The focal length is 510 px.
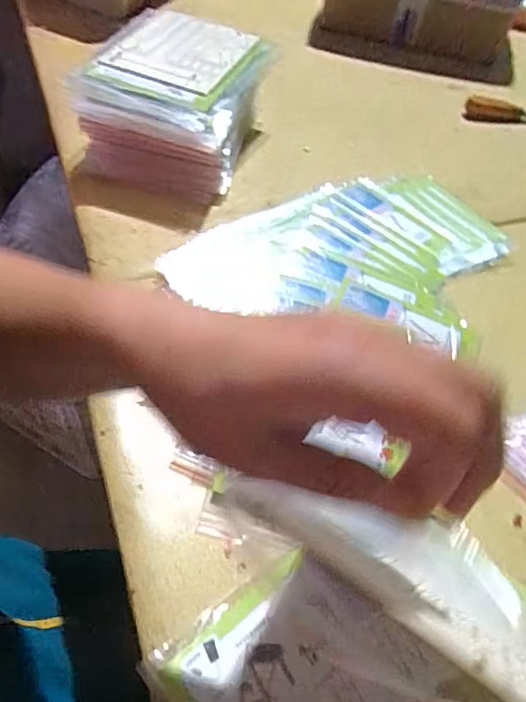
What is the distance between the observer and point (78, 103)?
22.27 inches

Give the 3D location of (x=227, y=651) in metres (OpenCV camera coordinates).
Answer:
(-0.022, 0.185, 0.292)

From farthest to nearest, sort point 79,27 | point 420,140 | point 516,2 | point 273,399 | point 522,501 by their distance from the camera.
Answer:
point 79,27
point 516,2
point 420,140
point 522,501
point 273,399

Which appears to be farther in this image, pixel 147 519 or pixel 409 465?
pixel 147 519

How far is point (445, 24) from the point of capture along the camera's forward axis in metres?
0.969

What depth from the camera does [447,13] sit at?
0.950 meters

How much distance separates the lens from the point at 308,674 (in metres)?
0.293

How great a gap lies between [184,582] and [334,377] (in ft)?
0.744

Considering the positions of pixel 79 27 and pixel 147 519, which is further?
pixel 79 27

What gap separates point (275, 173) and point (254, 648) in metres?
0.573

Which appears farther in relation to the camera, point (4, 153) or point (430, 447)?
point (4, 153)

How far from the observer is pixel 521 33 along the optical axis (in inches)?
40.38

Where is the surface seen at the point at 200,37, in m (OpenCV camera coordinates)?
(-0.078, -0.357, 0.652)

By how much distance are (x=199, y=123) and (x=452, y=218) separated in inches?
12.05

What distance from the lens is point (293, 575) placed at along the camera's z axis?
332 millimetres

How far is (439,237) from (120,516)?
457mm

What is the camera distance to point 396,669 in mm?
304

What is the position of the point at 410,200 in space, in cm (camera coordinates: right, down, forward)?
(17.0, -17.0, 66.0)

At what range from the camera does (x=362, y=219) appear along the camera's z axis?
61.3 centimetres

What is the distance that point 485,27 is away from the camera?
992 mm

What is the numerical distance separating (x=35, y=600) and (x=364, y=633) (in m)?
0.299

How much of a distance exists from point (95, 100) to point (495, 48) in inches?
31.25

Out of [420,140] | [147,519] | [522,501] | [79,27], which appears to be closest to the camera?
[147,519]
